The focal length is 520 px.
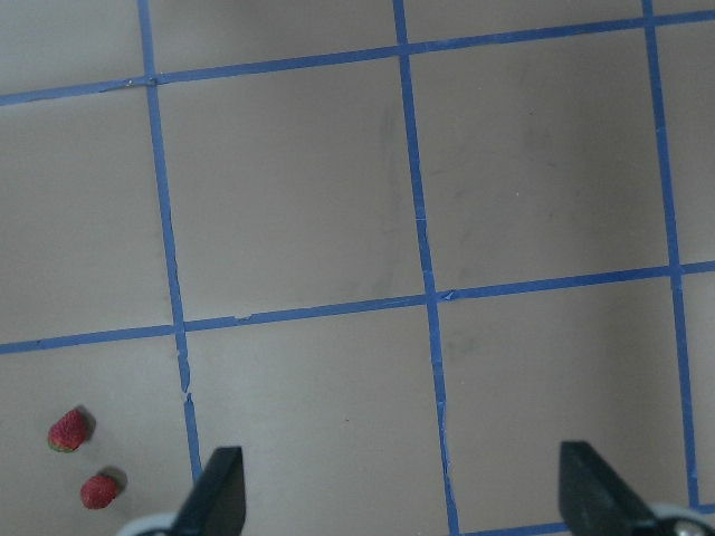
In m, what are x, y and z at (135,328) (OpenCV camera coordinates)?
(-0.214, 0.057, 0.497)

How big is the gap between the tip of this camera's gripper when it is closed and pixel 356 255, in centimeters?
34.5

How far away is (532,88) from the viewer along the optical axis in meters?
0.49

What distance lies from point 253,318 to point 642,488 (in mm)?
414

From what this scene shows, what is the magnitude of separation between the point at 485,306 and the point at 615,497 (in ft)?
1.28

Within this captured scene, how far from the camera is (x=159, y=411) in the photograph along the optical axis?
50.0 cm

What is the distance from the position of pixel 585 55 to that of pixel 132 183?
1.469 feet

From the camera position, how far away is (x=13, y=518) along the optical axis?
503 mm

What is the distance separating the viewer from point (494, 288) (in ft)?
1.64

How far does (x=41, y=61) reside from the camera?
1.608 feet

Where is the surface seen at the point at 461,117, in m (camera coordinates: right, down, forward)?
(0.098, -0.145, 0.493)

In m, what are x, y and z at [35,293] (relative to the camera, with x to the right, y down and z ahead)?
(-0.311, 0.022, 0.496)

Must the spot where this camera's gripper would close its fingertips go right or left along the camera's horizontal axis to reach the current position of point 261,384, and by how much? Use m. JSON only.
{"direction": "left", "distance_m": 0.106}

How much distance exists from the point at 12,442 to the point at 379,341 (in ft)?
1.21

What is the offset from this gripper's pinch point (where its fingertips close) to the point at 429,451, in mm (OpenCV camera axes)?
(56, 119, 343)

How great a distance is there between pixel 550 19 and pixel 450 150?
155 mm

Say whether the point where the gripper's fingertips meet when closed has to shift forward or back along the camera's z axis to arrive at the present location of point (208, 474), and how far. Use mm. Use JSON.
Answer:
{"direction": "back", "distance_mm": 32}

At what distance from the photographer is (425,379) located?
501mm

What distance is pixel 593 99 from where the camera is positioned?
49.2cm

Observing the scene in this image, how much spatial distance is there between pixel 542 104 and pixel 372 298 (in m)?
0.24

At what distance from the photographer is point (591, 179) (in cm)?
49.5

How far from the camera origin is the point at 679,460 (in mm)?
504
